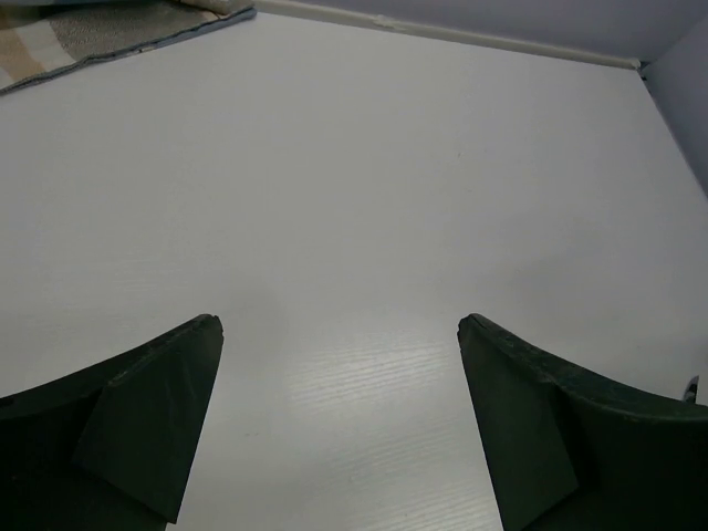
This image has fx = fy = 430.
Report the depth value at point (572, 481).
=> 0.073 meters or so.
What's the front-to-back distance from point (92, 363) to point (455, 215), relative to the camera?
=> By about 0.166 meters.
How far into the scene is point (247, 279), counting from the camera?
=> It's about 0.367 meters away.
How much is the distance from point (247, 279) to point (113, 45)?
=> The distance is about 0.257 meters.
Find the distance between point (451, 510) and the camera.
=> Somewhere near 0.355 meters.
